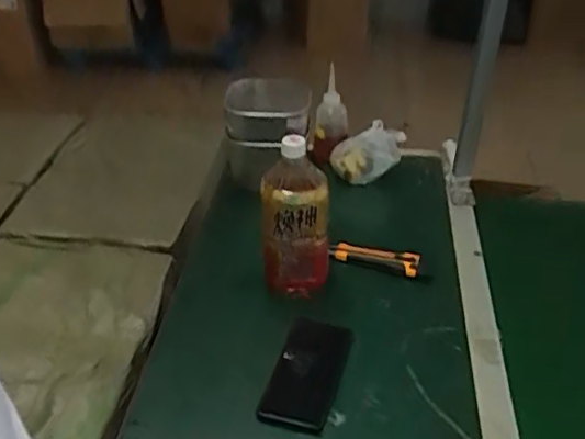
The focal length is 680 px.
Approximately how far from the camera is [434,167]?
1.249m

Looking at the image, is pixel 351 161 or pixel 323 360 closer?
pixel 323 360

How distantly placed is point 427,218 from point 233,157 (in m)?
0.343

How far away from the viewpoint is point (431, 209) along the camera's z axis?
1.120m

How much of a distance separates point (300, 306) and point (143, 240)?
0.403 metres

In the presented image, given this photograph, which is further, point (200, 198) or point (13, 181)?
point (13, 181)

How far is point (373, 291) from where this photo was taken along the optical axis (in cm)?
99.5

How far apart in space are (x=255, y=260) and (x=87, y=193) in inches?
18.22

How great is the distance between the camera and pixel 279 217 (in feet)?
2.870

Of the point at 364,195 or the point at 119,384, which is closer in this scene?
the point at 119,384

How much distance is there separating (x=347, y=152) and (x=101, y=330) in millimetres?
491

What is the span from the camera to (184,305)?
3.705ft

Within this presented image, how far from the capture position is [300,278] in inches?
36.07

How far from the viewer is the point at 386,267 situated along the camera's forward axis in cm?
98.3

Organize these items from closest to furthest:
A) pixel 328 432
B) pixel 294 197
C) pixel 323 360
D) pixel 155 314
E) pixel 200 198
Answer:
pixel 328 432 < pixel 294 197 < pixel 323 360 < pixel 155 314 < pixel 200 198

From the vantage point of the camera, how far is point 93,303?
111.6 cm

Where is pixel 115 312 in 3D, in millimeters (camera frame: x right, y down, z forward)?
(-283, 148, 1096)

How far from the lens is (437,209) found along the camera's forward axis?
1.117 metres

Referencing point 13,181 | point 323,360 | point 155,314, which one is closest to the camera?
point 323,360

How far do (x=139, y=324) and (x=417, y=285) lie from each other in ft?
1.404

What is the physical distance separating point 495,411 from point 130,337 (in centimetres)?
54.8

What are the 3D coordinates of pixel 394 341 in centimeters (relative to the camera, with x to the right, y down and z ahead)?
(13.9, 16.7, 93.1)

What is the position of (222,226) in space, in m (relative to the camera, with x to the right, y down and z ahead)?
(-0.123, 0.012, 1.199)
